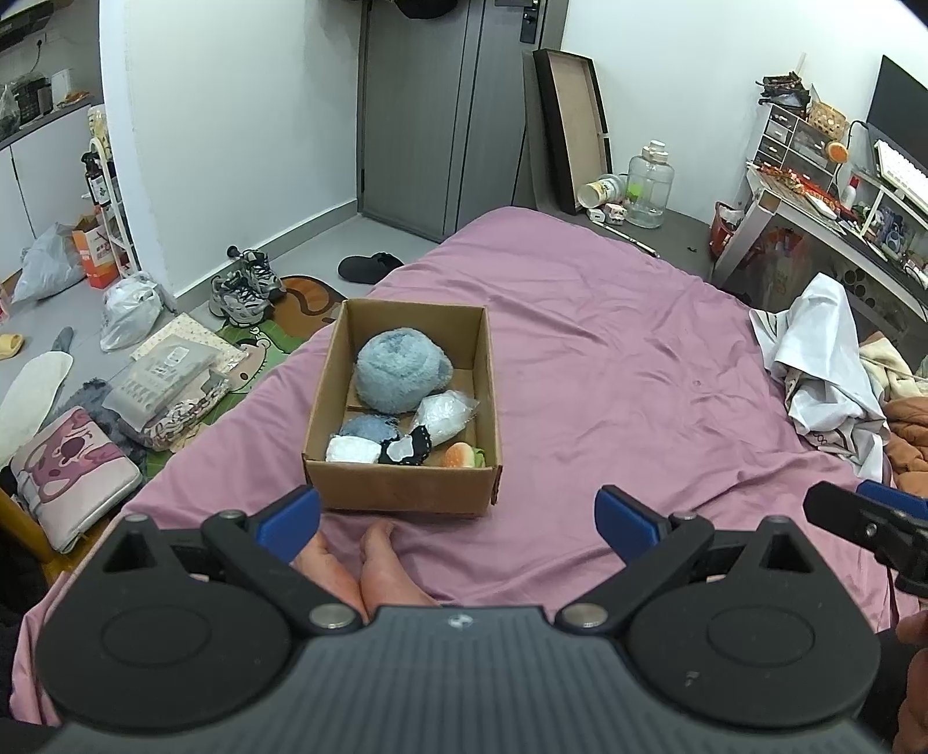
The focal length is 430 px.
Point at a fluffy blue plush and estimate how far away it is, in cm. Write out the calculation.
Pixel: (401, 365)
Edges: (360, 398), (433, 343)
Size in pixels = sqrt((433 - 360)**2 + (398 - 343)**2) = 91 px
Physical size ~ 9.3 cm
Depth = focal length * physical size / size in pixels = 430 * 9.3 / 91 = 43.9 cm
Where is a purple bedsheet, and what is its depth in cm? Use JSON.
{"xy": [633, 378], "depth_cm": 52.1}
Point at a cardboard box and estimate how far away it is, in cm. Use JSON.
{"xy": [427, 488], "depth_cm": 33.3}
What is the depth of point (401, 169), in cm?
152.7
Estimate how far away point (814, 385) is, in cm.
49.6
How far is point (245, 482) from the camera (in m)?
0.381
